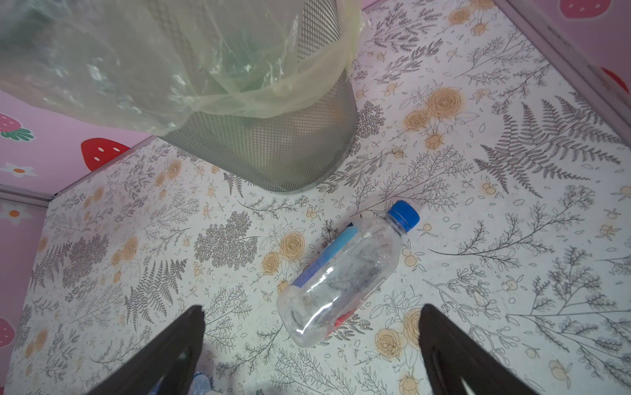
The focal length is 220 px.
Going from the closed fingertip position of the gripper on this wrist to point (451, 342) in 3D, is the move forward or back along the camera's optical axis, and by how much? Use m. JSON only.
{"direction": "back", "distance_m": 0.021}

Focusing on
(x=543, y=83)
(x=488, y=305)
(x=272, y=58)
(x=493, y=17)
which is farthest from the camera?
(x=493, y=17)

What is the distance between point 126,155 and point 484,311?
761 mm

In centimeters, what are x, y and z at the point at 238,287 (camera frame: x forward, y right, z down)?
(33.8, -11.2, 13.3)

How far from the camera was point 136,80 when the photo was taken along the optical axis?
0.105m

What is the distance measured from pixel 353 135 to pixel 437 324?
0.273 m

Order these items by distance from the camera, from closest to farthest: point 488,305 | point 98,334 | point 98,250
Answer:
1. point 488,305
2. point 98,334
3. point 98,250

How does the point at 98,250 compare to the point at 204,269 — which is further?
the point at 98,250

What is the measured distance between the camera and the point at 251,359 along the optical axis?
0.299m

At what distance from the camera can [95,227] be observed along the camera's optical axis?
1.712ft

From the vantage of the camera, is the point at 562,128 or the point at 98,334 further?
the point at 98,334

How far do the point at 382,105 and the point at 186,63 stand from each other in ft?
0.959

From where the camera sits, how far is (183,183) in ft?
1.485

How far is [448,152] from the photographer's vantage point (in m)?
0.283

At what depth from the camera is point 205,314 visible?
345 mm

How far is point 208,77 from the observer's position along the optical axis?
0.118 m

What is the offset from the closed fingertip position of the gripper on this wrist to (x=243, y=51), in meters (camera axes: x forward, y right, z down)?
(0.026, -0.038, -0.123)

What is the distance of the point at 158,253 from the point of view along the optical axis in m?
0.422

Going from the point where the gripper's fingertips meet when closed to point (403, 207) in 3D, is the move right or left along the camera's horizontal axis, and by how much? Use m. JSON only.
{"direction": "right", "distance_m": 0.099}

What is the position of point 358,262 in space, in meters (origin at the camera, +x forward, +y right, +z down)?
(0.284, 0.060, 0.082)

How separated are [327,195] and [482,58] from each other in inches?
10.81

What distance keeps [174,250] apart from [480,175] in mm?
493

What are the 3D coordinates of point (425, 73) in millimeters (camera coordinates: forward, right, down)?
(326, 168, -165)

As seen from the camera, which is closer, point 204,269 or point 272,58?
point 272,58

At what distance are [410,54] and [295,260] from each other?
34.2cm

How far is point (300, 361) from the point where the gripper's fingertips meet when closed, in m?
0.232

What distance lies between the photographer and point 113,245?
1.568 feet
